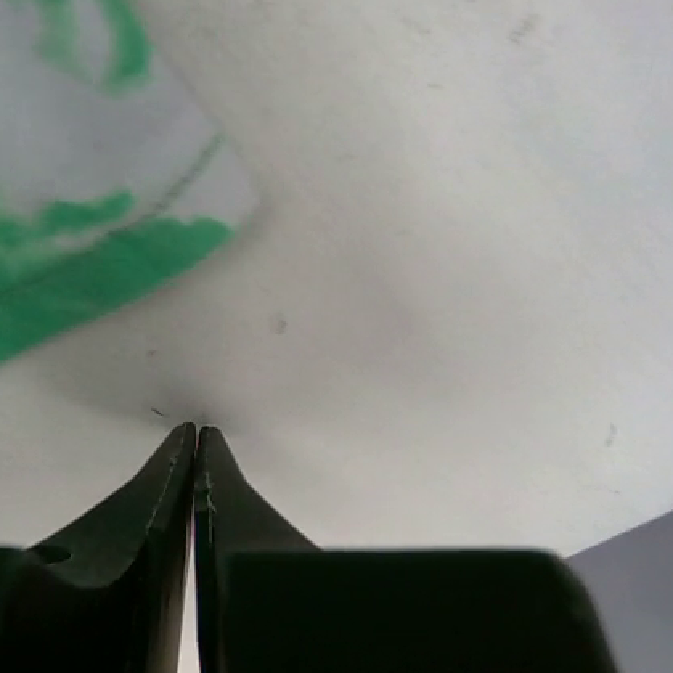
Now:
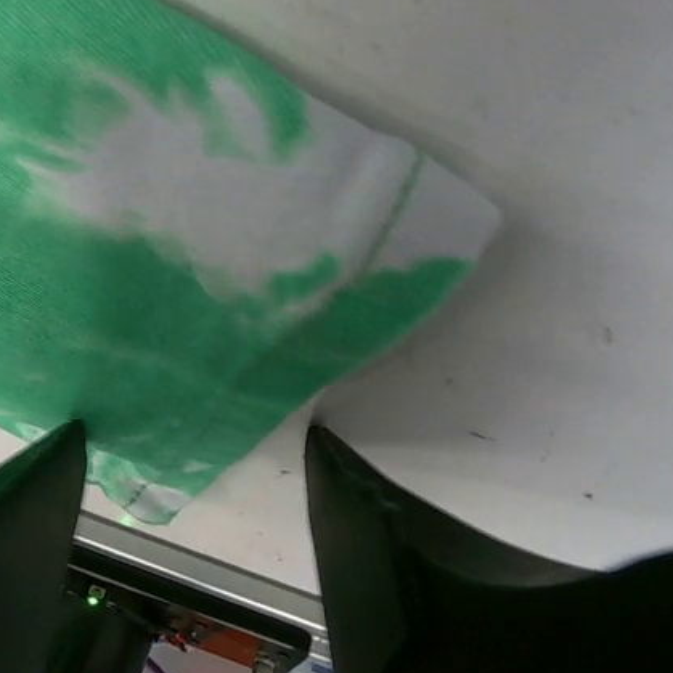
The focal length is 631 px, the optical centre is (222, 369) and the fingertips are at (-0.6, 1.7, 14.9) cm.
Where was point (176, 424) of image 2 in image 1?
out of view
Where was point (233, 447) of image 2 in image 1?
out of view
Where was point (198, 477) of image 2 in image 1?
out of view
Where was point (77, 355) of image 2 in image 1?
out of view
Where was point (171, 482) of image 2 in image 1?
out of view
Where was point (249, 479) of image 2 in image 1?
out of view
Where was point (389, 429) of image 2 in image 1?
[85, 395]
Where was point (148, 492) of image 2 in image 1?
out of view
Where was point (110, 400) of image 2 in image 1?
out of view
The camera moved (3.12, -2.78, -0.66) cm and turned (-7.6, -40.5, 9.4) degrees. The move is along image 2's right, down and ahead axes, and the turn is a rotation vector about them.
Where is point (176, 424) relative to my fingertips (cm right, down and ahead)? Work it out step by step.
Same point in image 1: out of view, so can't triangulate
Depth by eye: about 14.7 cm
Right of the camera = (x - centre x) * depth / focal length = (176 - 222) * 14.7 / 631 = -1.1 cm
Down from the camera = (y - centre y) * depth / focal length = (424 - 369) * 14.7 / 631 = 1.3 cm
From the fingertips = (right, down, depth) - fingertips = (-1.1, 1.3, 14.7) - (-0.6, 1.7, 14.9) = (-0.5, -0.4, -0.2) cm
Between the fingers? yes
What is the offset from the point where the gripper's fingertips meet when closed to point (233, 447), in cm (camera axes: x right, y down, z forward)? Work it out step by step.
Same point in image 1: out of view, so can't triangulate
Depth by eye: about 15.2 cm
Right of the camera = (x - centre x) * depth / focal length = (233 - 222) * 15.2 / 631 = 0.3 cm
Down from the camera = (y - centre y) * depth / focal length = (447 - 369) * 15.2 / 631 = 1.9 cm
From the fingertips = (right, down, depth) - fingertips = (0.3, 1.9, 15.2) - (-0.6, 1.7, 14.9) = (0.9, 0.2, 0.3) cm
Between the fingers? yes
